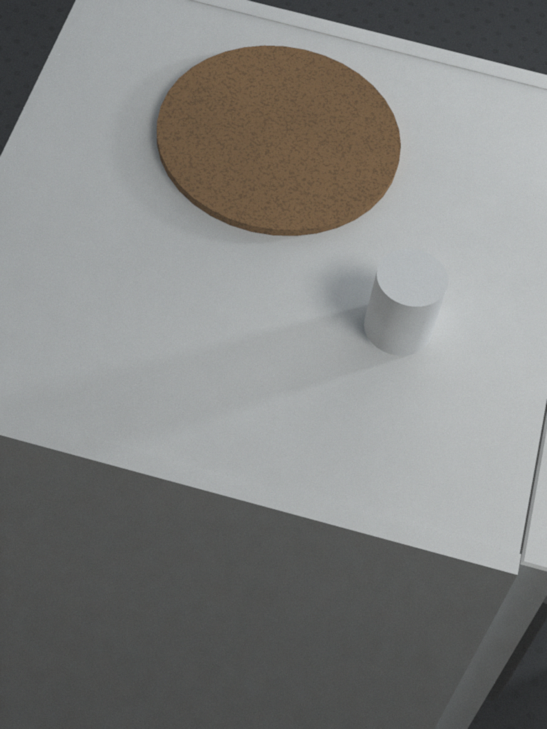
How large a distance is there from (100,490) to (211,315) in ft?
0.262

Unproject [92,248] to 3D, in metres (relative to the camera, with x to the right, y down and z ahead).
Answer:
(-0.071, -0.045, 0.577)

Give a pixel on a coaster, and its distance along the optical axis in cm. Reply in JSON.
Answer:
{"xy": [278, 140], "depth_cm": 61.2}

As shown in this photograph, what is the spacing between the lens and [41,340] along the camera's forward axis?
0.552 m

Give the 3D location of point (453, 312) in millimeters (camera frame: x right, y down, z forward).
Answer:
(70, -20, 577)

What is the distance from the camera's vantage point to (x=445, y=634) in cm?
56.9

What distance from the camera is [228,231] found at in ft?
1.931

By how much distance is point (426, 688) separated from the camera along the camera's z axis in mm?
614

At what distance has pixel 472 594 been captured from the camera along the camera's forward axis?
21.12 inches

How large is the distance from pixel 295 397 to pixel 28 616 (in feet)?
0.622

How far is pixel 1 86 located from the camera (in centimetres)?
128.3

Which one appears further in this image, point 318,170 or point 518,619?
point 318,170

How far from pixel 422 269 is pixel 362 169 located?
0.259ft

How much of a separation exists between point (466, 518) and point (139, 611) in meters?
0.166

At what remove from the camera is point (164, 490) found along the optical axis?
0.530 m

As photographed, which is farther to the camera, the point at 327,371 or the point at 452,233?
the point at 452,233

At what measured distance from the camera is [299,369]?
555mm
